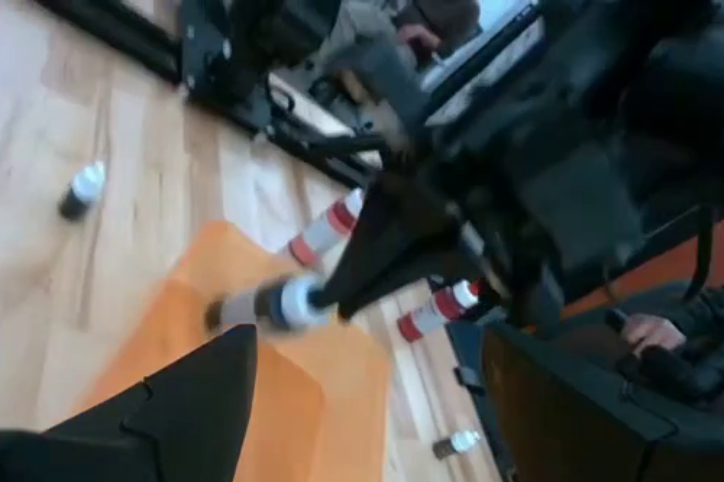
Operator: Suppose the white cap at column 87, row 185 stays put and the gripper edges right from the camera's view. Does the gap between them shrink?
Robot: No
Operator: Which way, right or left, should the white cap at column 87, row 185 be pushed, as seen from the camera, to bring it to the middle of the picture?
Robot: Right
